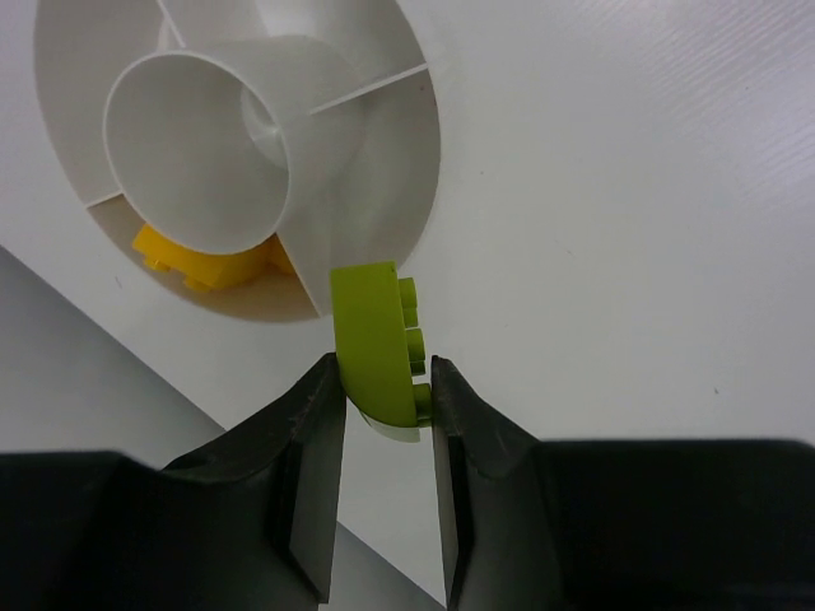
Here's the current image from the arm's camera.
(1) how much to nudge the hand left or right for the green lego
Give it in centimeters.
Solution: left 0.3 centimeters
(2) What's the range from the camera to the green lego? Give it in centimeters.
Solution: 13.5 centimeters
